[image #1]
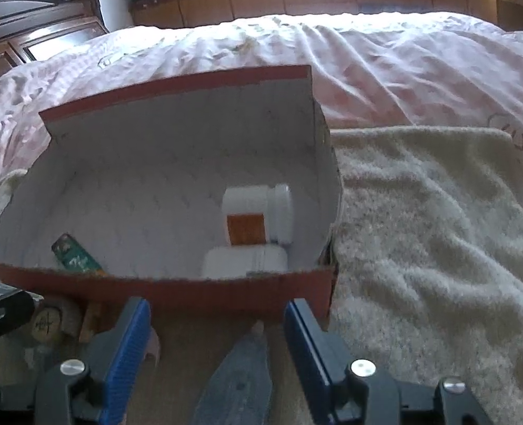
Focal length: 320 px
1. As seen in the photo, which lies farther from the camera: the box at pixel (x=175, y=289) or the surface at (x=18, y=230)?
surface at (x=18, y=230)
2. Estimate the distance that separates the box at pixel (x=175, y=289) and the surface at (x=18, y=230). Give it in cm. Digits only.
20
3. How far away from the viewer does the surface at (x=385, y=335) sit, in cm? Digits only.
17
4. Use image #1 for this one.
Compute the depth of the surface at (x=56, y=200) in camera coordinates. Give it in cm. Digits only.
30
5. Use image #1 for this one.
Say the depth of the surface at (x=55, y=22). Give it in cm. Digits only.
121
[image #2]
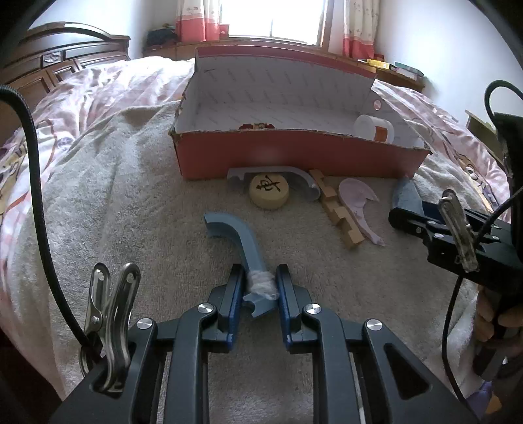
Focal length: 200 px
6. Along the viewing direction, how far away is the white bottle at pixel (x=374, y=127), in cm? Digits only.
20
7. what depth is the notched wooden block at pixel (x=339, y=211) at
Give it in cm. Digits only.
15
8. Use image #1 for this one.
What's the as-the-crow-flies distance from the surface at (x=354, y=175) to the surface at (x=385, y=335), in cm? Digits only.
14
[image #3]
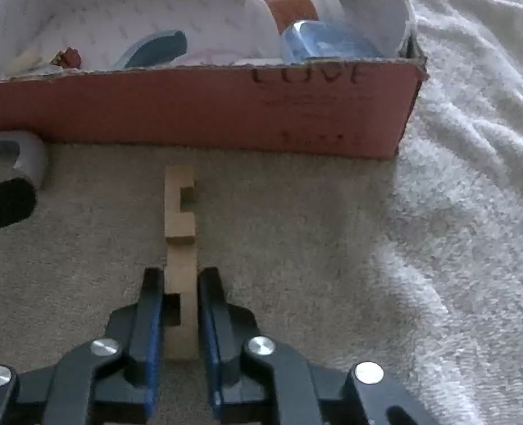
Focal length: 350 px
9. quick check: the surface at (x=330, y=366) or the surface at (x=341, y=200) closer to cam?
surface at (x=330, y=366)
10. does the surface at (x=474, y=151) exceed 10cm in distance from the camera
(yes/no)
Yes.
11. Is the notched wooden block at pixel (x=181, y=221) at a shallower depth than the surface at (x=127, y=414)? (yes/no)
No.
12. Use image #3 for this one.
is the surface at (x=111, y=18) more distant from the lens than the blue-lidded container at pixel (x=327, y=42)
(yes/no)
Yes.
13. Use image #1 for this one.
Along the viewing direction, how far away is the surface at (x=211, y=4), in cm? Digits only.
198
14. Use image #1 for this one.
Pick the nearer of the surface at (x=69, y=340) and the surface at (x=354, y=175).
surface at (x=69, y=340)
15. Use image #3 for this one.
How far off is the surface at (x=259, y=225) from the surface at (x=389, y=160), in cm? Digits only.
7
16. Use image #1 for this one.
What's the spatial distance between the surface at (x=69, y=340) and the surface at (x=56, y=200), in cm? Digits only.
18
